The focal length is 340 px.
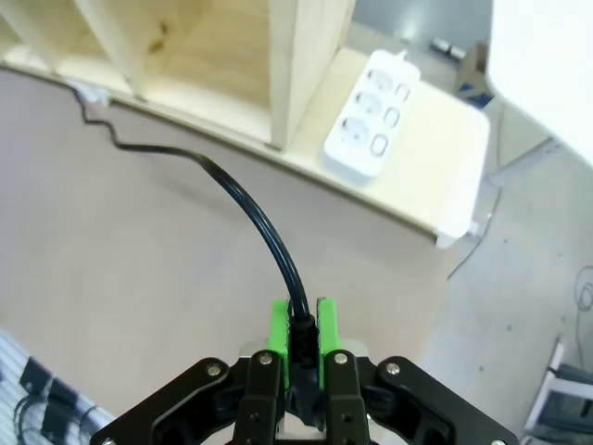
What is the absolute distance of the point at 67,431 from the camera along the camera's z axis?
1.503ft

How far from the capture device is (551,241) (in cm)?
139.9

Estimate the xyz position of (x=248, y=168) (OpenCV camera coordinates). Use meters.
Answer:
(-0.064, -0.082, 0.437)

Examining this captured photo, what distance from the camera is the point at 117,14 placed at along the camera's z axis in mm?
250

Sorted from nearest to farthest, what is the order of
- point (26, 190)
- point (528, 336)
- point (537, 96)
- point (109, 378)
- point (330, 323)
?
point (330, 323) < point (109, 378) < point (26, 190) < point (537, 96) < point (528, 336)

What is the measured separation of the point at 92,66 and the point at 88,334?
377 mm

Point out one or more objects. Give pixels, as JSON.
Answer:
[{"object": "cable", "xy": [246, 198]}]

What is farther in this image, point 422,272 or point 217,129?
point 422,272

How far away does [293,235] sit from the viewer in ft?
1.393

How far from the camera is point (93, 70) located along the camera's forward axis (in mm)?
379

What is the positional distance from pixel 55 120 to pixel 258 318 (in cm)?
45.9

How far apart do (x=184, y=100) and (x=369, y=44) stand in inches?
58.34

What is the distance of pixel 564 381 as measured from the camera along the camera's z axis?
1120mm

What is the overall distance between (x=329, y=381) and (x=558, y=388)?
5.888 ft

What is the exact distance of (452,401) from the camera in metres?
0.080

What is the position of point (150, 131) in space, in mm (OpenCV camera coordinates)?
(-211, -142, 439)

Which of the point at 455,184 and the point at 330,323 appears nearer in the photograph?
the point at 330,323

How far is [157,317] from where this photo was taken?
39.3 cm
